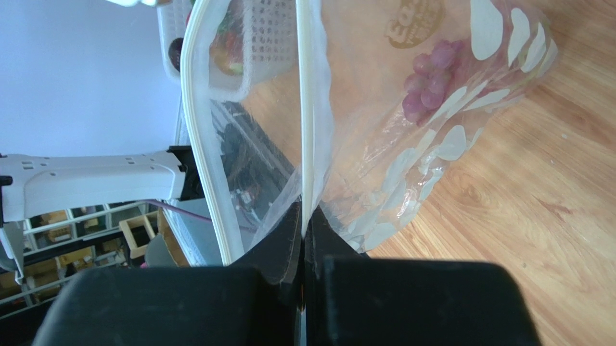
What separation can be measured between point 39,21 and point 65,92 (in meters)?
0.131

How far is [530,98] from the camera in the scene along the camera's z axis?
25.2cm

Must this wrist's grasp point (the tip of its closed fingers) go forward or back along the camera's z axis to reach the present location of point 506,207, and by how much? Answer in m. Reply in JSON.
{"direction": "forward", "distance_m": 0.133}

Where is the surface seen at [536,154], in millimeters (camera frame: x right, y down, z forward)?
(194, -15, 256)

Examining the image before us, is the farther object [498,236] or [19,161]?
[19,161]

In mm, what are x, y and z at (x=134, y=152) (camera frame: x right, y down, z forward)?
(-428, -50, 779)

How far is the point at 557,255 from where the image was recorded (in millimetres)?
261

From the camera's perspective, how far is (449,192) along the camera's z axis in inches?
12.52

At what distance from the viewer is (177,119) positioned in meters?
0.791

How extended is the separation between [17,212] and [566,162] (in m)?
0.527

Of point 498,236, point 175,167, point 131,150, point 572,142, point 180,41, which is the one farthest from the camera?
point 131,150

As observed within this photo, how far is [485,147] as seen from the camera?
28.4cm

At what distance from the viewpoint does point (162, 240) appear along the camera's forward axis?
1.482 metres

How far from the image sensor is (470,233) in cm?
31.1

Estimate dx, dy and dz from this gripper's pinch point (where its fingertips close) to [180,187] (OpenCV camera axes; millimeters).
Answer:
(-181, 6, 305)

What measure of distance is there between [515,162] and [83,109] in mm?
741

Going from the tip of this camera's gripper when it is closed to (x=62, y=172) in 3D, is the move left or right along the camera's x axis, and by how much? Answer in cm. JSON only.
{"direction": "left", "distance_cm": 27.9}

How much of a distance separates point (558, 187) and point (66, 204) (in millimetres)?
509

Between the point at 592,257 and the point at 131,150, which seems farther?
the point at 131,150

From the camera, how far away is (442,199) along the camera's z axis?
326 millimetres

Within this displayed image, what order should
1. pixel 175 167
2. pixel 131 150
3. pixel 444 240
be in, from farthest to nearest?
pixel 131 150, pixel 175 167, pixel 444 240

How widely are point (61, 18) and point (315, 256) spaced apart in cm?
65.1

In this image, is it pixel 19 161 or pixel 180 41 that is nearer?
pixel 19 161

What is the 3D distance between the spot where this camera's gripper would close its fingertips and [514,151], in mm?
222

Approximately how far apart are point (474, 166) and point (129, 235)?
13.995 ft

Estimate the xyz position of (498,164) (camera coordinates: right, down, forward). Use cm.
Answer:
(17.6, -0.7, 27.9)

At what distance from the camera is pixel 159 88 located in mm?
699
